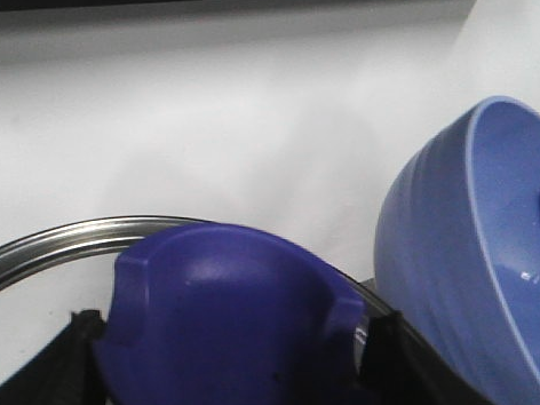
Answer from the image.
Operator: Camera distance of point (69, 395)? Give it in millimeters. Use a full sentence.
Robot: From where the picture was taken, point (69, 395) is about 81 millimeters away.
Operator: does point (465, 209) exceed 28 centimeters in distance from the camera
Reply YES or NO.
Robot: NO
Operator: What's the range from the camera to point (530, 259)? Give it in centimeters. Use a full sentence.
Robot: Measured from the camera, point (530, 259) is 30.9 centimeters away.
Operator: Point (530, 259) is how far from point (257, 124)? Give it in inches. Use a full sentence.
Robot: A string stretched from point (257, 124) to point (530, 259) would measure 7.7 inches.
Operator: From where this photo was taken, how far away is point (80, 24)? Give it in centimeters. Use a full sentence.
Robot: The depth of point (80, 24) is 30.6 centimeters.
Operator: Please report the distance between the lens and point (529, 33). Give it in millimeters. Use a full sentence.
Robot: Point (529, 33) lies at roughly 527 millimeters from the camera.
